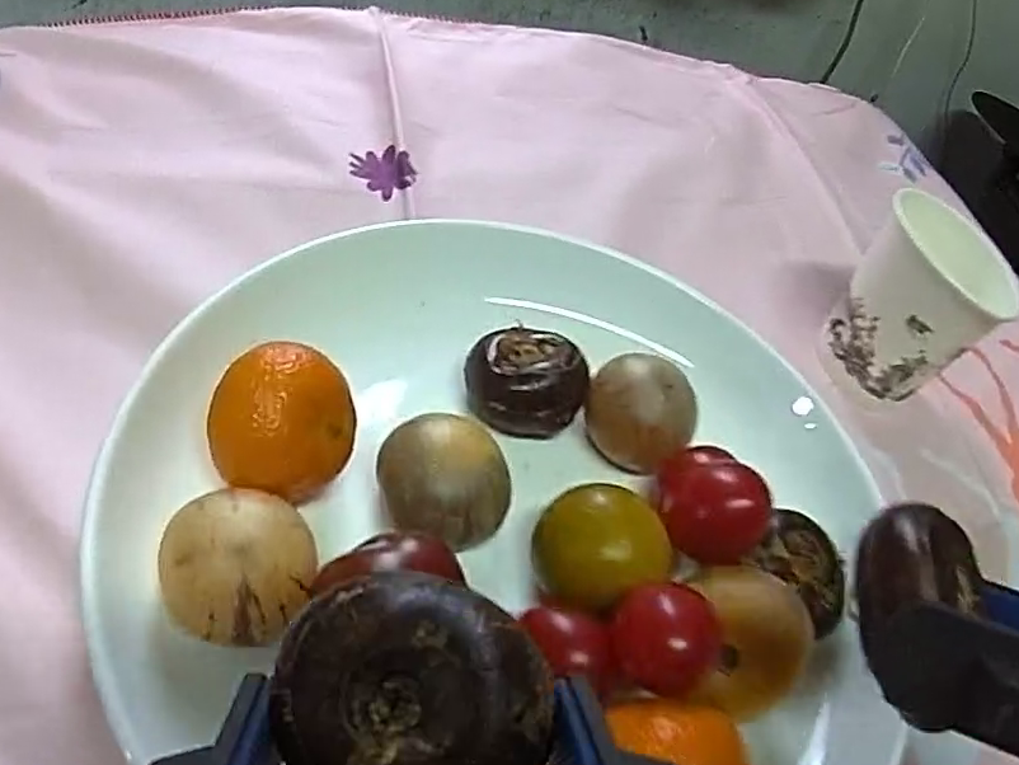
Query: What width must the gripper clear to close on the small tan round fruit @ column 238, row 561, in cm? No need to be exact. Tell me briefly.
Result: Probably around 4 centimetres.
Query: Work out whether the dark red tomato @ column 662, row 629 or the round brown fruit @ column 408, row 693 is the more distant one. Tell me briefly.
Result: That's the dark red tomato.
